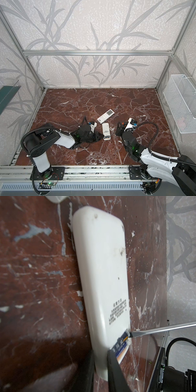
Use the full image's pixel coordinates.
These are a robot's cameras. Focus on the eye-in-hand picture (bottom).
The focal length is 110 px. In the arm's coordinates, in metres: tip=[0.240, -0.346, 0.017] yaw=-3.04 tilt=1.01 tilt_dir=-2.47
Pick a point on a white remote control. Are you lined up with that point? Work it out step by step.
White remote control: at (102, 263)
Going straight down, the gripper lands at: (99, 357)
Offset right in the picture ≈ -0.010 m (as if seen from straight overhead; perspective puts the point's pixel right of the landing spot)
Offset up in the picture ≈ 0.071 m
Picture right, in the arm's axes = (cos(yaw), sin(yaw)) = (cos(-3.04), sin(-3.04)) = (-0.995, -0.101)
Picture up, in the arm's axes = (-sin(yaw), cos(yaw)) = (0.101, -0.995)
Move = offset right × picture right + offset up × picture up = -0.010 × (-0.995, -0.101) + 0.071 × (0.101, -0.995) = (0.017, -0.070) m
Target = tip + move = (0.240, -0.346) + (0.017, -0.070) = (0.257, -0.416) m
Distance to move = √(0.017² + (-0.070)²) = 0.072 m
Lined up (within 0.02 m)? 0.072 ≥ 0.02, so no
